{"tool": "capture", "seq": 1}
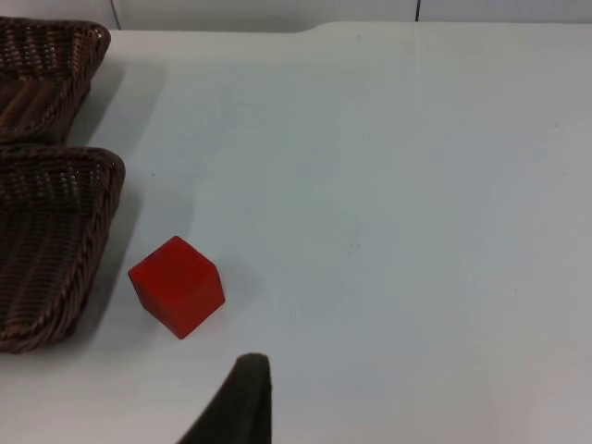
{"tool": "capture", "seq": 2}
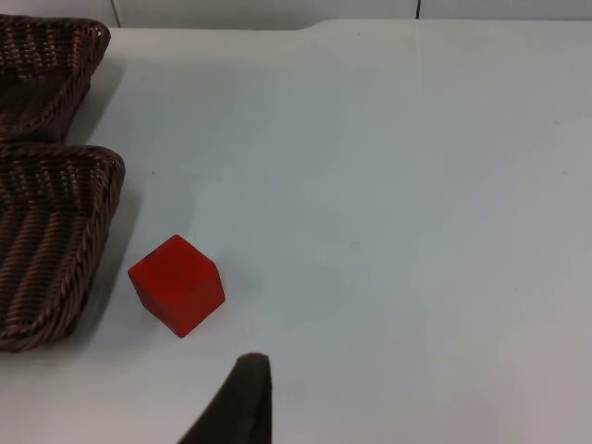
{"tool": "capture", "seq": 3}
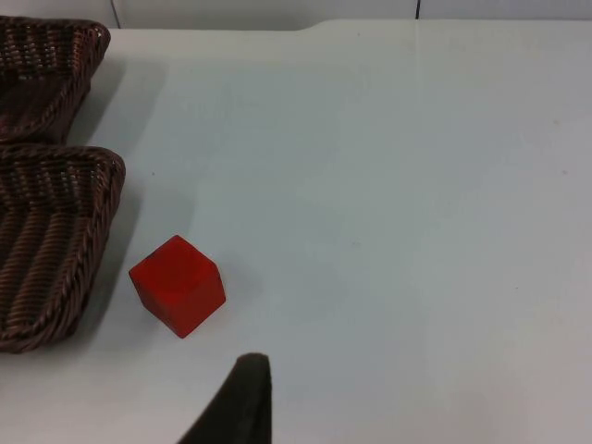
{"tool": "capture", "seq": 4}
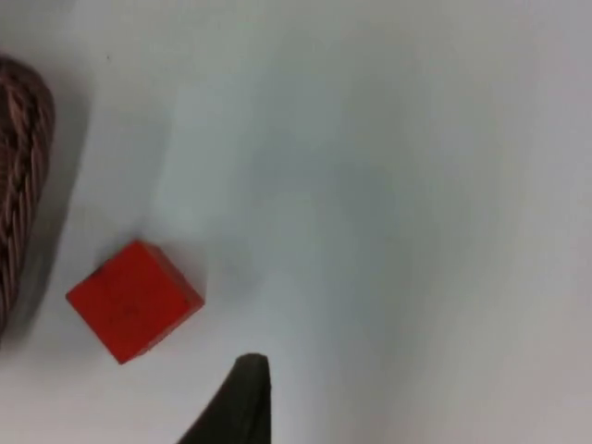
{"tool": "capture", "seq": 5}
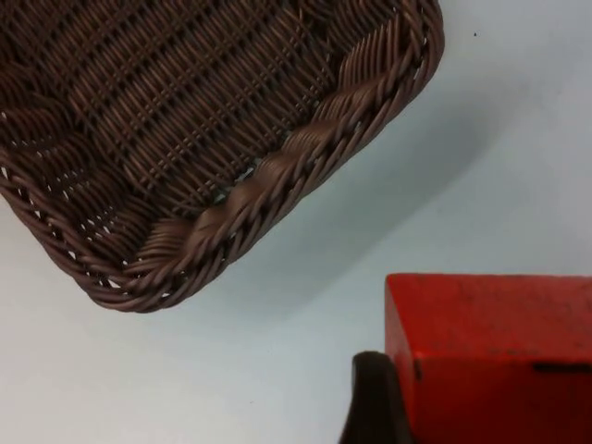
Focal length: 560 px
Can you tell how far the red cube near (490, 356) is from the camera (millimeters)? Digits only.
86
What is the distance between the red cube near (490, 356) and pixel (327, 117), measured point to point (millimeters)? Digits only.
186
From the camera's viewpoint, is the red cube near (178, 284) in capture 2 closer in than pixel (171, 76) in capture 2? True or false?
True
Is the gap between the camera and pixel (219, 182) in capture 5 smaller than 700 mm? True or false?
True
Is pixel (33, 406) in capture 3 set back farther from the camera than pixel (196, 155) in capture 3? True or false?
False
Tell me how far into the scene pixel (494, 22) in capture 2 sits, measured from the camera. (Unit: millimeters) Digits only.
709
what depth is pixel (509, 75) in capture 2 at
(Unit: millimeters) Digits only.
637
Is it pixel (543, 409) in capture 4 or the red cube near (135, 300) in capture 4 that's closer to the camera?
red cube near (135, 300) in capture 4
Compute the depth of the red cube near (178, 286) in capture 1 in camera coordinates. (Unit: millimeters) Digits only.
411
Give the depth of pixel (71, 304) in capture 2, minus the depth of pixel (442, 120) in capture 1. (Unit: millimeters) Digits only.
-203
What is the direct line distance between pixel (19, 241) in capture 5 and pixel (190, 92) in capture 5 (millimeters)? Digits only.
118
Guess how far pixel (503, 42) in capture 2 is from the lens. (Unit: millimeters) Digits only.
680
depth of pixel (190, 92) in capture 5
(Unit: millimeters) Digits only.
288
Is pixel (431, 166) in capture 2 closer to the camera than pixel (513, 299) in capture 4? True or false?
False
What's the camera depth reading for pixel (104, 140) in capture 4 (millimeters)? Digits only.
356
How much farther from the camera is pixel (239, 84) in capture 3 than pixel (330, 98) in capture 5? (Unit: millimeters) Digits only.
374
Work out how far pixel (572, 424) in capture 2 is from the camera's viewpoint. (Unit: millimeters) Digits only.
383
